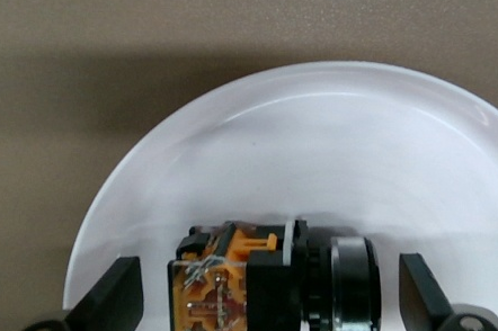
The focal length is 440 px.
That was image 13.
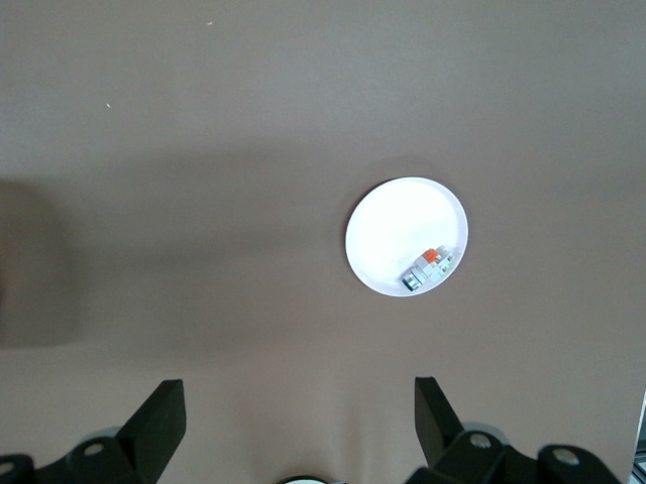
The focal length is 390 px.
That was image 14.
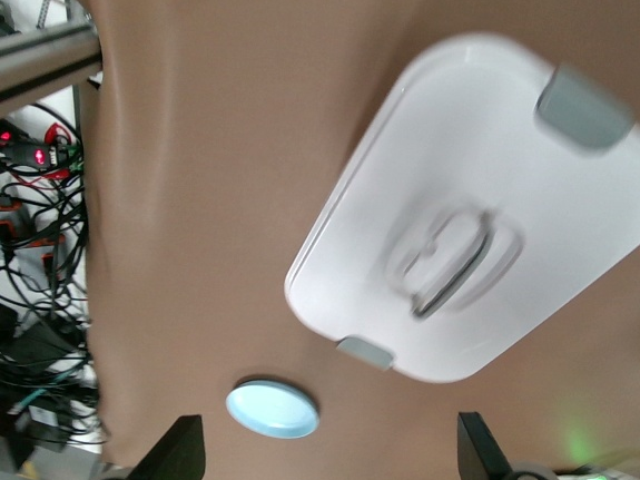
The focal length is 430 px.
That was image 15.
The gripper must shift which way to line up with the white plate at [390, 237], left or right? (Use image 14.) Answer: right
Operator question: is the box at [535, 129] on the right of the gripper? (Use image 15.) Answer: yes
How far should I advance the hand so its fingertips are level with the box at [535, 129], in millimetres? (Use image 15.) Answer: 155
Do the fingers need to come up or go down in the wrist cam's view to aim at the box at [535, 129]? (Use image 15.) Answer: up
